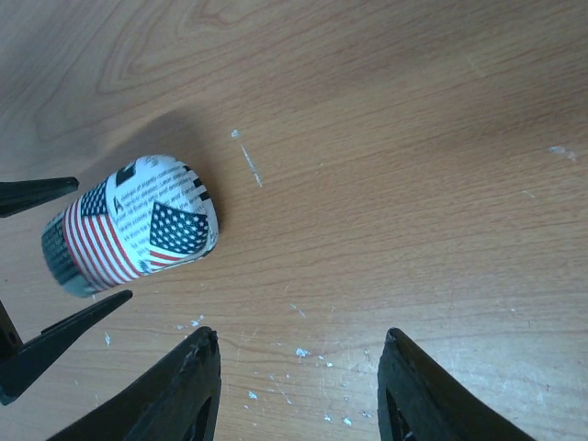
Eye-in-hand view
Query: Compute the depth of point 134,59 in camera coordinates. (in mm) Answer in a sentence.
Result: From the lens, point 134,59 is about 214 mm away.
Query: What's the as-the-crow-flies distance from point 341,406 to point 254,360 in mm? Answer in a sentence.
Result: The real-world distance between point 341,406 and point 254,360 is approximately 58 mm.
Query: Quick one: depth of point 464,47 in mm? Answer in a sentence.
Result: Looking through the camera, point 464,47 is about 130 mm away.
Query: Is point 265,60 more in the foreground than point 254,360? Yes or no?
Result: Yes.
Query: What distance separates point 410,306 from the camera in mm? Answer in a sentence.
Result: Point 410,306 is at a depth of 162 mm.
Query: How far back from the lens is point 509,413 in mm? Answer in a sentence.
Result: Along the camera's viewing axis, point 509,413 is 151 mm out.
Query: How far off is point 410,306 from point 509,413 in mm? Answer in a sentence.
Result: Taking depth into account, point 509,413 and point 410,306 are 59 mm apart.
